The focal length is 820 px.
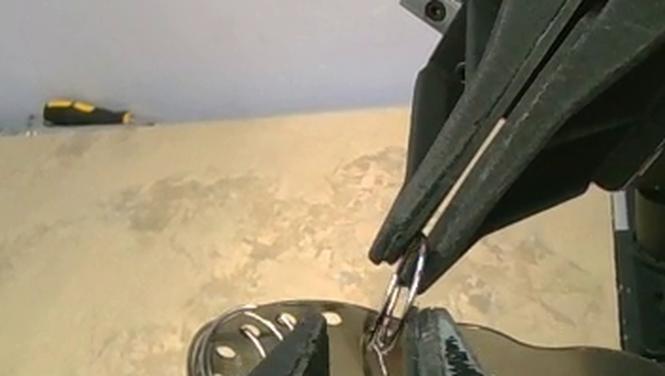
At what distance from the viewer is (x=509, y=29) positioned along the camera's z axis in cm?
15.5

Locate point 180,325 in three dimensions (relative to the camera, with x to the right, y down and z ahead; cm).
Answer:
(-11.3, 10.4, 63.2)

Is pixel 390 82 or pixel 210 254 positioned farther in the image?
pixel 390 82

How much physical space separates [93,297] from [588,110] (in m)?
0.582

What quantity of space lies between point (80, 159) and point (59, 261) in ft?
0.566

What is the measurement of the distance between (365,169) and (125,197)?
0.233 meters

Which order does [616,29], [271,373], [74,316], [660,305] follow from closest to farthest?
[271,373] < [616,29] < [660,305] < [74,316]

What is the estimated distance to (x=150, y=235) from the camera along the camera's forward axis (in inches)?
29.08

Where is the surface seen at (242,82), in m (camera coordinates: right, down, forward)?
(-0.096, -0.116, 0.913)

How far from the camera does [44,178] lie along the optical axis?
0.867 m

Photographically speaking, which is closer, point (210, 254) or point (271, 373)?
point (271, 373)

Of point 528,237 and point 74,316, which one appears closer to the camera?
point 528,237

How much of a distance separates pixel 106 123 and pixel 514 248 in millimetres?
537

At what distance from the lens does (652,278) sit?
1.763 ft

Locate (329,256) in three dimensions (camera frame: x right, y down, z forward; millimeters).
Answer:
(-1, 54, 659)

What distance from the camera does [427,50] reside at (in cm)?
83.6

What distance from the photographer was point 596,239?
60.2cm

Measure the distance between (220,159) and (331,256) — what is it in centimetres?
21.0

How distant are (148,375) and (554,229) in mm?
320

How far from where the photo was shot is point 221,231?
2.367 ft

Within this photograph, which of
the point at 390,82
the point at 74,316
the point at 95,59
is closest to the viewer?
the point at 74,316

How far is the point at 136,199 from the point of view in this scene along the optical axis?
0.791 meters

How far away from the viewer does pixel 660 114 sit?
185 millimetres
